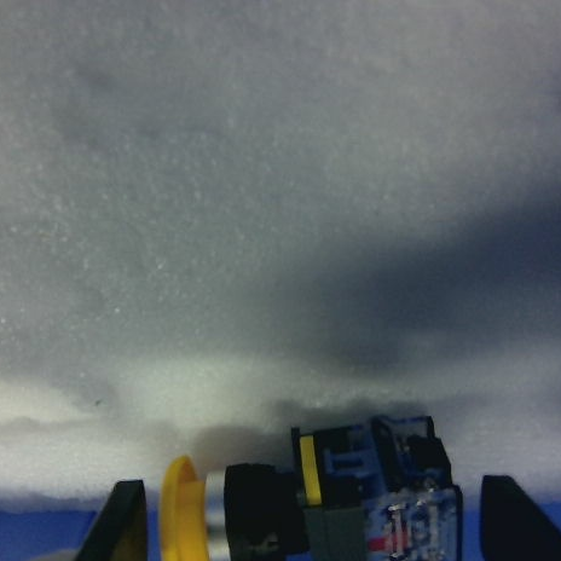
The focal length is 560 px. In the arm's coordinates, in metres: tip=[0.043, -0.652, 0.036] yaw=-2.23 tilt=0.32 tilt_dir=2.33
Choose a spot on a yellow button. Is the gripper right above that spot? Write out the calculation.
Yellow button: pixel (310, 508)
Spot straight below the gripper: (309, 493)
Gap right in the picture ≈ -0.001 m
Gap up in the picture ≈ 0.011 m, after correcting for the viewing angle (in raw pixels, the point is below the landing spot)
Picture right, in the arm's axes = (cos(yaw), sin(yaw)) = (cos(-2.23), sin(-2.23)) = (-0.612, -0.790)
Picture up, in the arm's axes = (-sin(yaw), cos(yaw)) = (0.790, -0.612)
Move = gap right * picture right + gap up * picture up = -0.001 * (-0.612, -0.790) + 0.011 * (0.790, -0.612) = (0.009, -0.006) m
Target = tip + move = (0.043, -0.652) + (0.009, -0.006) = (0.052, -0.658) m
Distance to move = sqrt(0.009^2 + (-0.006)^2) = 0.011 m
Lined up (within 0.02 m)? 0.011 < 0.02, so yes
